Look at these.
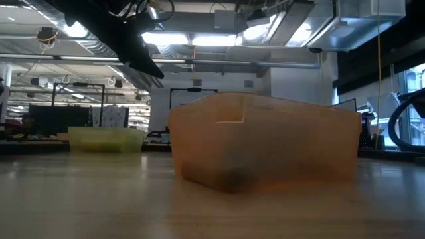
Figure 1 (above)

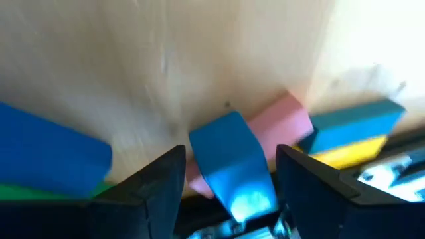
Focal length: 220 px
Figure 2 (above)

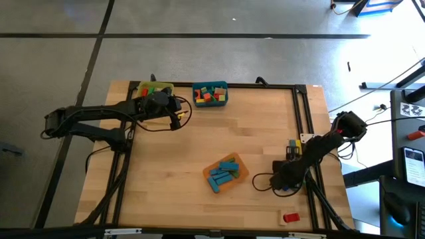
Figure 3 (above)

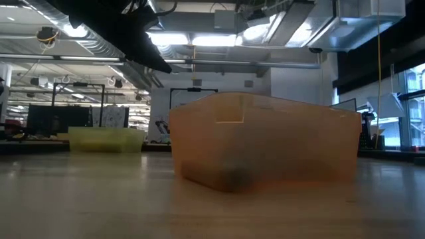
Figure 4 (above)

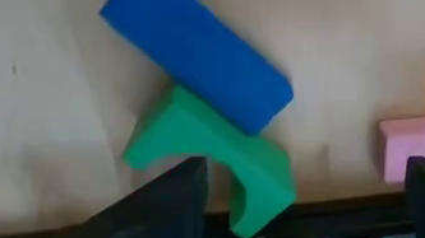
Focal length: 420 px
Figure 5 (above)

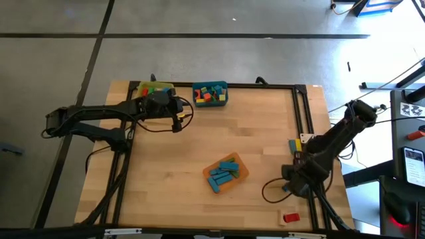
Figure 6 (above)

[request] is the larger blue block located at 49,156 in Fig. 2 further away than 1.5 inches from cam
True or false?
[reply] True.
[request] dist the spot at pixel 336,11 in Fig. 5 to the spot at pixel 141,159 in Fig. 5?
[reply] Approx. 3.6 inches.
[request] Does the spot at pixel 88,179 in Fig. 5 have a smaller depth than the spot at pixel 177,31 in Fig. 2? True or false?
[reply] False.
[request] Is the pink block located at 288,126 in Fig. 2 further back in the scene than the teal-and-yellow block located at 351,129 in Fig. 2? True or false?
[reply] False.
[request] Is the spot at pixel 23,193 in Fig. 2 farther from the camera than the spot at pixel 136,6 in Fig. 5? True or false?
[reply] False.
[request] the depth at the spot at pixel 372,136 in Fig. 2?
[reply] Approx. 6.2 inches.
